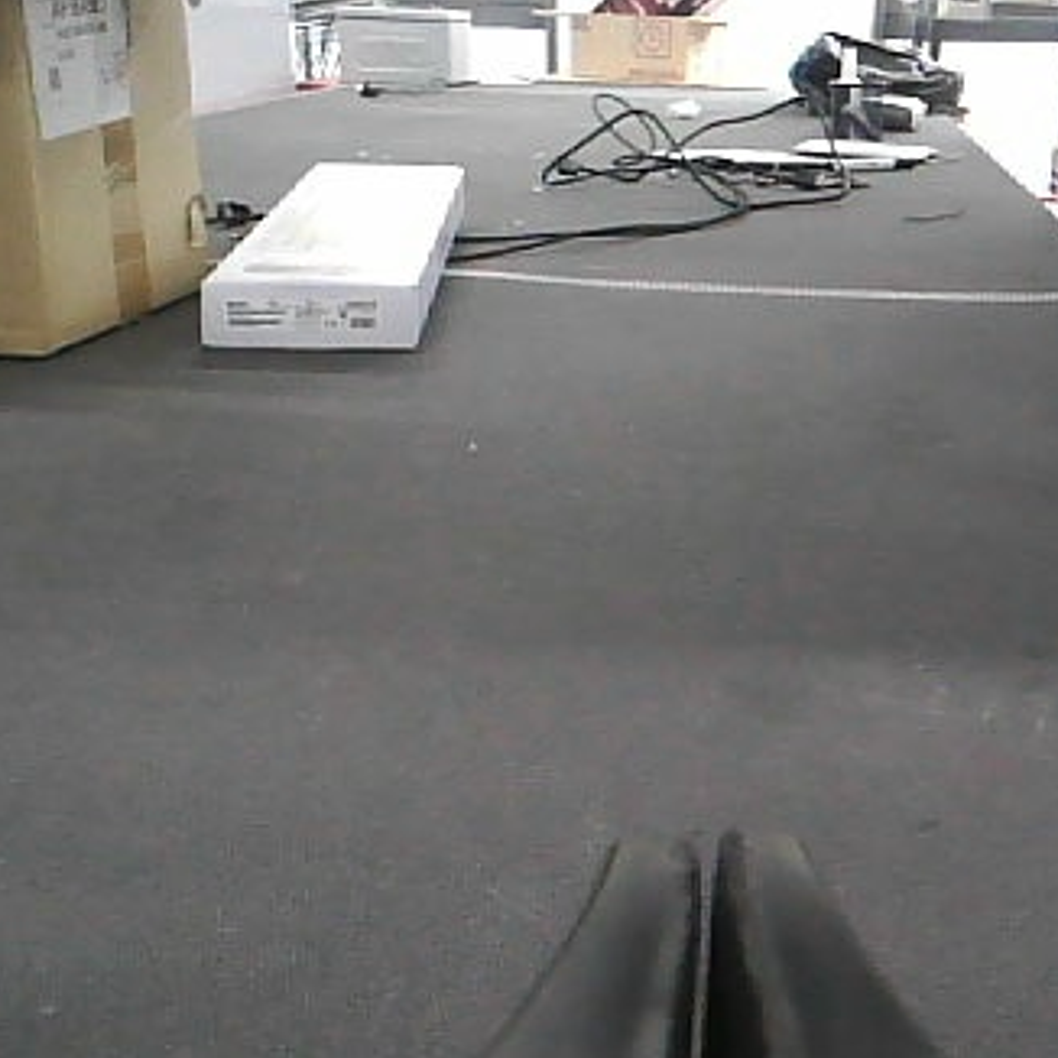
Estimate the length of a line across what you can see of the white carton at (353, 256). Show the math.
True size ≈ 14.6 cm
Edge pixels: (232, 256), (446, 256)
Size in the image = 446 - 232 = 214 px
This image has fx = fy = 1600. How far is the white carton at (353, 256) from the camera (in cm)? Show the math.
Depth = focal length * true size / size in the image = 1600 * 14.6 / 214 = 109.2 cm
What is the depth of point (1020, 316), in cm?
120.5
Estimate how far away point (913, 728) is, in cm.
55.8
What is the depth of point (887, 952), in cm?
43.1
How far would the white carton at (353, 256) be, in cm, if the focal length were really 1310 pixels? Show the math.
Depth = focal length * true size / size in the image = 1310 * 14.6 / 214 = 89.4 cm
